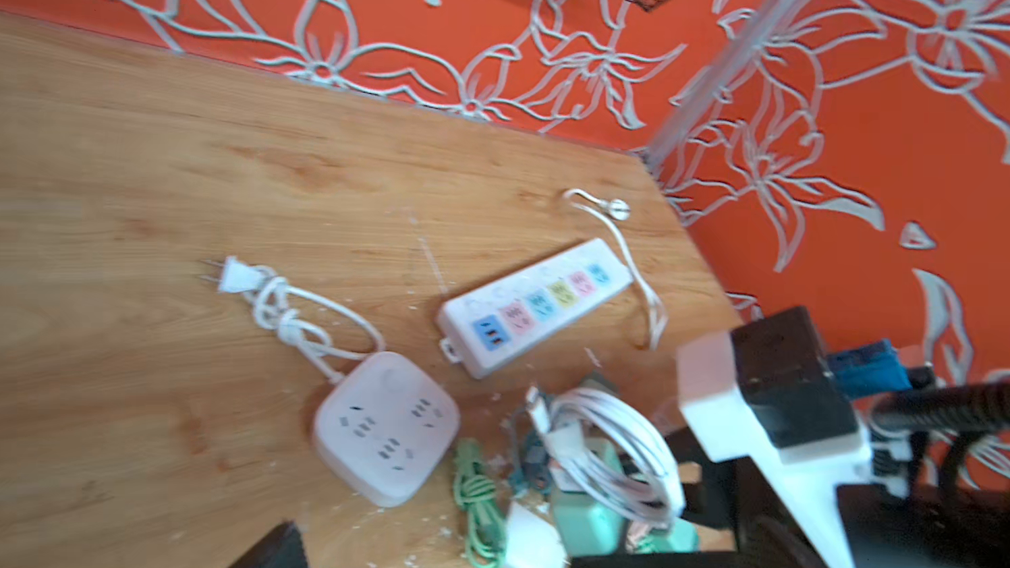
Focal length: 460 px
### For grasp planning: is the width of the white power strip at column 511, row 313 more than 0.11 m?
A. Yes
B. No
B

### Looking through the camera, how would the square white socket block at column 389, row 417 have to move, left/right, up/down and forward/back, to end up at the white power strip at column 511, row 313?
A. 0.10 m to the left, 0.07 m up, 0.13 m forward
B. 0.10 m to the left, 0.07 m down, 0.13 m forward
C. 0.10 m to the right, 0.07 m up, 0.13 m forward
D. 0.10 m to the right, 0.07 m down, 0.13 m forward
C

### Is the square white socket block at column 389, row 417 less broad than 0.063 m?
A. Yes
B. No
B

